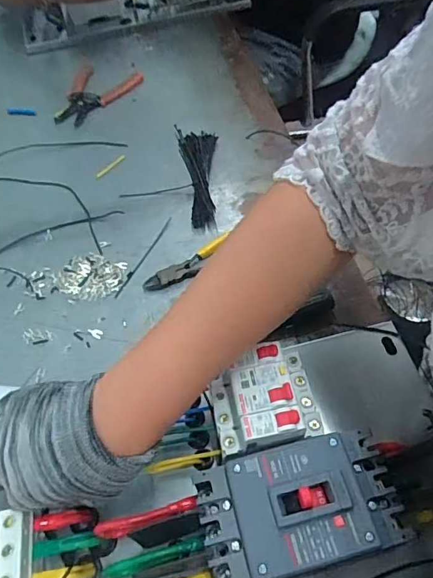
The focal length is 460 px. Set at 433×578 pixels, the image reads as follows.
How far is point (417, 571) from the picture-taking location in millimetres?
319

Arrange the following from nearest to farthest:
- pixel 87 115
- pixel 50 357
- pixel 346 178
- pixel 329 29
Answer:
pixel 346 178 → pixel 50 357 → pixel 87 115 → pixel 329 29

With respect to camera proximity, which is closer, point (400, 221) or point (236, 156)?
point (400, 221)

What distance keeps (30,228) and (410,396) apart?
1.572 ft

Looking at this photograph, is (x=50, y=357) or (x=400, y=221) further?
(x=50, y=357)

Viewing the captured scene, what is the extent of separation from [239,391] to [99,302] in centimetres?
22.6

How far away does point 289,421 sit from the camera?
0.321 metres

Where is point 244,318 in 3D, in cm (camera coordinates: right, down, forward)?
(2.0, 2.1, 32.3)

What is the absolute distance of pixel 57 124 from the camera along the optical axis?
69.9 cm

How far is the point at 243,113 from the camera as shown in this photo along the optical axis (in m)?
0.686

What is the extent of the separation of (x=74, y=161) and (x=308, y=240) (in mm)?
446

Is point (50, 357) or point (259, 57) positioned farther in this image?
point (259, 57)

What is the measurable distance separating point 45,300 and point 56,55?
0.579m

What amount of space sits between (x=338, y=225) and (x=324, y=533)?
0.646ft

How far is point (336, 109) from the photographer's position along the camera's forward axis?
320 mm

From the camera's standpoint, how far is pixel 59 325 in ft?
1.593

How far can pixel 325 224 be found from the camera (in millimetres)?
315

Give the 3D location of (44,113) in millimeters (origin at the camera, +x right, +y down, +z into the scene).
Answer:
(-265, -270, 723)

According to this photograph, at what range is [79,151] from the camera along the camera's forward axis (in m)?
0.664

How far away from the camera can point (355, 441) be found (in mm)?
322

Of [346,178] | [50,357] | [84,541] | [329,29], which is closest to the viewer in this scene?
[346,178]

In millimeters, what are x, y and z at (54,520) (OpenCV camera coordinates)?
(-118, 169, 338)

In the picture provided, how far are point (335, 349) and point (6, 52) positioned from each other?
81.6 cm
